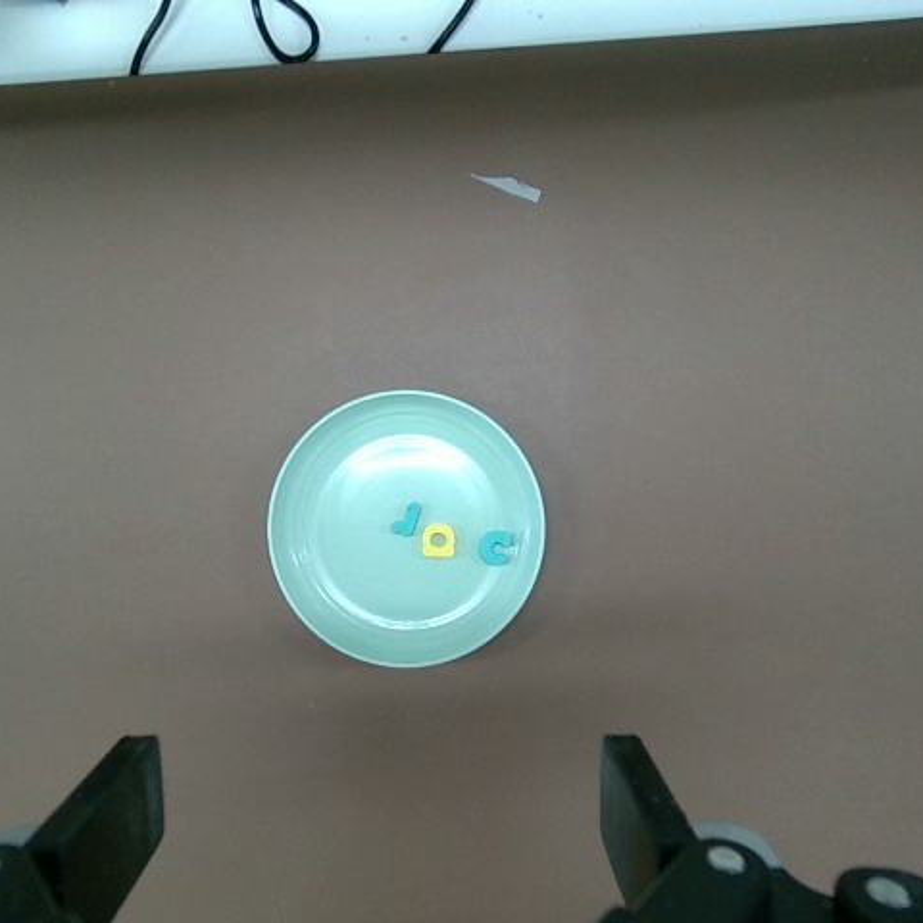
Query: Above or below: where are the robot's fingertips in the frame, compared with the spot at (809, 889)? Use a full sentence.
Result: In the frame, the robot's fingertips are above the spot at (809, 889).
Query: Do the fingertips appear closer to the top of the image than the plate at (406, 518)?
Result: No.
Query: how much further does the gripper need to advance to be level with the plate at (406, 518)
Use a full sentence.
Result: The axial distance from the jaws to the plate at (406, 518) is 0.384 m.
